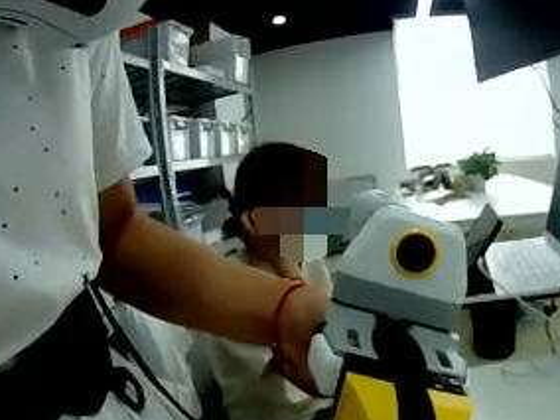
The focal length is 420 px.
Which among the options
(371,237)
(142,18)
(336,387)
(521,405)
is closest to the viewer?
(336,387)

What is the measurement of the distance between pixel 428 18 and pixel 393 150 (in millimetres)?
1524

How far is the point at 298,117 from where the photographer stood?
14.867 ft

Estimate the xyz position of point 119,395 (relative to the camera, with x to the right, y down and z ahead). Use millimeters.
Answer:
(-119, 118, 256)

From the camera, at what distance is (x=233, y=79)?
2.83 metres

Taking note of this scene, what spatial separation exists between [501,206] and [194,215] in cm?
176.0

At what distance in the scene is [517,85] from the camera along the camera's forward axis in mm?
3744

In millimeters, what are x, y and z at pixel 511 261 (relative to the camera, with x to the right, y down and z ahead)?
(469, 98, 755)

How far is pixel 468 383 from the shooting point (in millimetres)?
546

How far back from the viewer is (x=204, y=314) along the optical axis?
0.38 m

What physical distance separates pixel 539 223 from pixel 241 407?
178.0 centimetres

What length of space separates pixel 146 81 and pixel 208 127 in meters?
0.54

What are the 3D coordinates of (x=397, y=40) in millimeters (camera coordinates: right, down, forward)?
(1132, -1851, 4120)

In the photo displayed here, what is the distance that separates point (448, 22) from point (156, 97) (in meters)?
3.39

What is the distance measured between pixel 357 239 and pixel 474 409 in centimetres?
40.8

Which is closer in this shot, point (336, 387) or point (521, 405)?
point (336, 387)

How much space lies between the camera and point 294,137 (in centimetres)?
456.7

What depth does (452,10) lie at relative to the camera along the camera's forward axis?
3.90 metres

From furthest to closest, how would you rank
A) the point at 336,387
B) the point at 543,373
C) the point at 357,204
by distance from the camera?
the point at 543,373 > the point at 357,204 > the point at 336,387

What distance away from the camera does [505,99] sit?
12.500ft

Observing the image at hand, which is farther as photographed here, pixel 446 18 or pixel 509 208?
pixel 446 18

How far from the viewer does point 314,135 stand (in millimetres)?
4497

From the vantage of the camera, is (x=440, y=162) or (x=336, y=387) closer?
(x=336, y=387)
